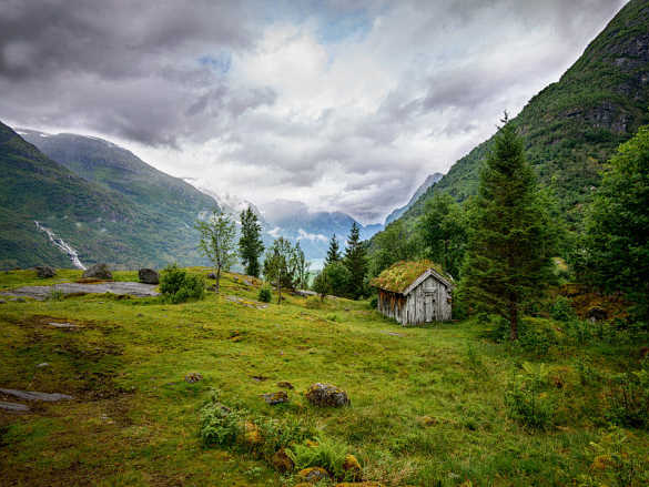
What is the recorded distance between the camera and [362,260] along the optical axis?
62837 millimetres

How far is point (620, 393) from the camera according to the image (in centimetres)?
824

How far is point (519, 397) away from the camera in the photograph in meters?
7.81

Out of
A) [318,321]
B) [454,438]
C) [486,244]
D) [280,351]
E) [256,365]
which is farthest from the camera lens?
[318,321]

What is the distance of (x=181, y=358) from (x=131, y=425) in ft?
14.8

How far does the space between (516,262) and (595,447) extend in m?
12.5

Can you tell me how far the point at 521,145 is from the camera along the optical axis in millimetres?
16661

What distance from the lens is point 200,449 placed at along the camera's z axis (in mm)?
5206

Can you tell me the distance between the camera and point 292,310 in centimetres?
2807

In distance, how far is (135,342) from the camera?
1109 cm

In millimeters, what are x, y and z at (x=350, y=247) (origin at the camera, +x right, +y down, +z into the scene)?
(6576, 1229, 64740)

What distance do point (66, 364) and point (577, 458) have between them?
13.6 m

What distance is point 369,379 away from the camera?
36.0ft

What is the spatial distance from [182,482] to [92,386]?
16.5ft

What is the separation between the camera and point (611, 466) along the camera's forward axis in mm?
4797

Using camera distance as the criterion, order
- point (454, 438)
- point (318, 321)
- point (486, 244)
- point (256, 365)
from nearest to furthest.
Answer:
point (454, 438) < point (256, 365) < point (486, 244) < point (318, 321)

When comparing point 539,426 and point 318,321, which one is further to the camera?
point 318,321

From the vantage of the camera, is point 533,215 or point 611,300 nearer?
point 533,215

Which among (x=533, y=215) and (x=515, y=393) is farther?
(x=533, y=215)

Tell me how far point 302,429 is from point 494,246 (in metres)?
16.9

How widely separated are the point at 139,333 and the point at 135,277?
113ft

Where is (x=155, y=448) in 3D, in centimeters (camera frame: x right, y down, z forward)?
(-312, 384, 509)

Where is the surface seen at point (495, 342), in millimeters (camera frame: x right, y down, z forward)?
(12020, 6946, 17828)
